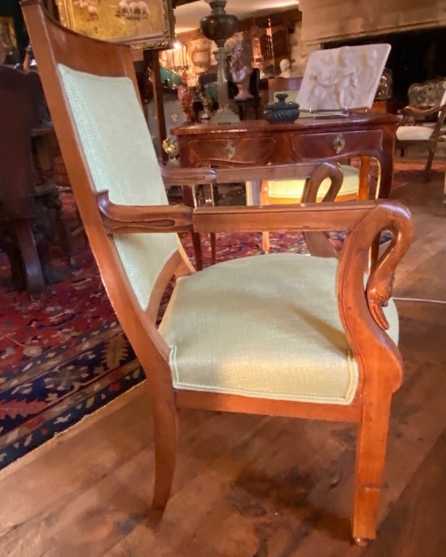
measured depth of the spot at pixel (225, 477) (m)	1.7
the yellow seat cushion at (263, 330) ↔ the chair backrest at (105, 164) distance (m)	0.4
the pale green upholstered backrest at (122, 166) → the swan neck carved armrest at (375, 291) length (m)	0.6
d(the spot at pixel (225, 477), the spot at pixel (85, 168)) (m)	0.8
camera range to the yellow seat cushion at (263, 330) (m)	1.4
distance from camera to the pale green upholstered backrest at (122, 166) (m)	1.5
